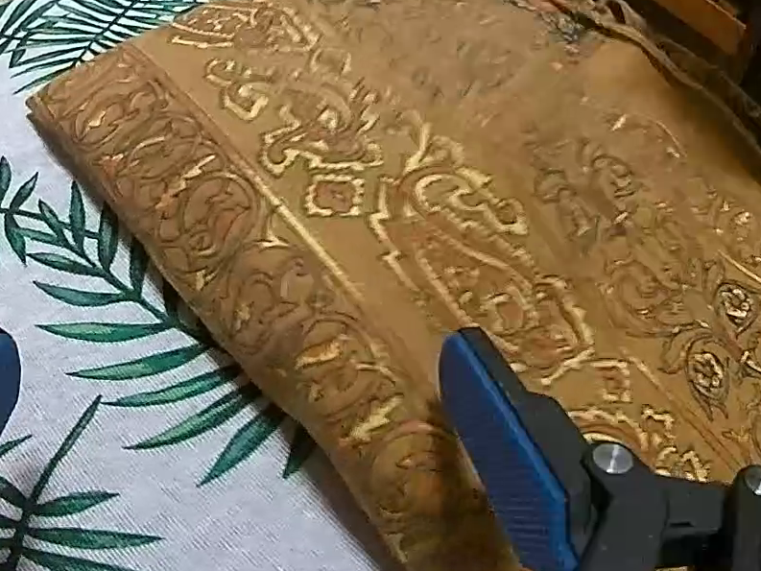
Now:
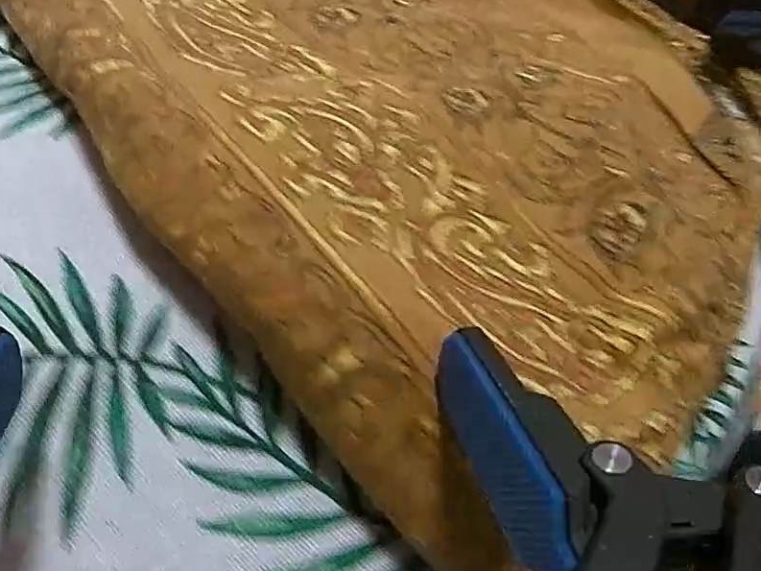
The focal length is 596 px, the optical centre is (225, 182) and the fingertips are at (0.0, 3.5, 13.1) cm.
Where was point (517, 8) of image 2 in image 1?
[702, 175]
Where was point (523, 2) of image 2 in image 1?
[700, 169]
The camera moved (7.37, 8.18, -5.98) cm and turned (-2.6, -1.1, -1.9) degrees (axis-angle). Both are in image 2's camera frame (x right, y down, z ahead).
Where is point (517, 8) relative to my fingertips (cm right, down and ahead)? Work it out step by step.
In image 1: (702, 175)
Lens distortion: too large to triangulate
Depth by eye: about 25.6 cm
Right of the camera: about 14.2 cm
Down from the camera: about -8.5 cm
From the fingertips = (right, down, depth) - fingertips = (14.2, -8.5, 25.6) - (0.0, 3.5, 13.1) = (14.2, -12.0, 12.5) cm
Would the fingertips close on that exact spot? no
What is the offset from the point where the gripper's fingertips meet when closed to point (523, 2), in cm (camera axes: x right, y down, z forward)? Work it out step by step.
In image 1: (700, 169)
Lens distortion: too large to triangulate
Depth by eye: about 26.0 cm
Right of the camera: about 14.8 cm
Down from the camera: about -9.0 cm
From the fingertips = (right, down, depth) - fingertips = (14.8, -9.0, 26.0) - (0.0, 3.5, 13.1) = (14.8, -12.5, 12.9) cm
Would the fingertips close on that exact spot? no
